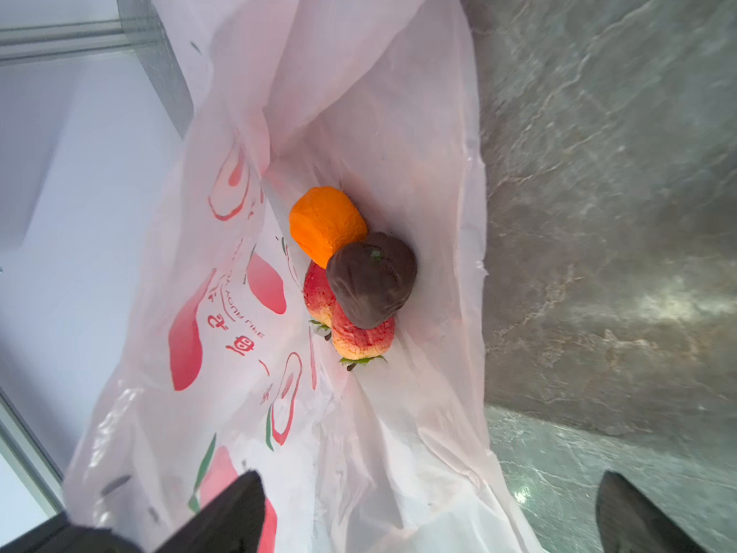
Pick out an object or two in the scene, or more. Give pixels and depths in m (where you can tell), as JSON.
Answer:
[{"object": "red strawberry", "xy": [358, 338], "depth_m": 0.270}, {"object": "bag", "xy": [381, 450]}, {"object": "dark brown round fruit", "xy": [370, 280], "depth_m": 0.235}]

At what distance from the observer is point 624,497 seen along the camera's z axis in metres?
0.073

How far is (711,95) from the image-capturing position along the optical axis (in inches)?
3.59

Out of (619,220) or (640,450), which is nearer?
(619,220)

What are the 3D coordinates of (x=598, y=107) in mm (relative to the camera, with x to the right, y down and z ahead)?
(80, -55, 117)

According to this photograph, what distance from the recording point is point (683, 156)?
102mm

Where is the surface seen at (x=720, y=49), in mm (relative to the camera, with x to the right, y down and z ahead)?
(95, -58, 86)

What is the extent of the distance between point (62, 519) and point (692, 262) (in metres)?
0.243

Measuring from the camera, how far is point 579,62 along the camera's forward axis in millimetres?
117

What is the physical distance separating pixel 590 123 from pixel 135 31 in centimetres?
71.2

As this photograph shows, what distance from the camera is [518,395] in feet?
0.720

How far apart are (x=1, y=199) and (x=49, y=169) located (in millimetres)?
70

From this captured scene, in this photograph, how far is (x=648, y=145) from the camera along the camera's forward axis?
0.357ft

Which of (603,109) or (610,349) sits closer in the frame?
(603,109)

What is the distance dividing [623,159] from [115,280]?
0.747 m

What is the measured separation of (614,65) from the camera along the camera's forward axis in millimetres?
109

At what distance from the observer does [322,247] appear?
0.864 feet

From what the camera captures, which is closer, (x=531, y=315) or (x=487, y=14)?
(x=487, y=14)
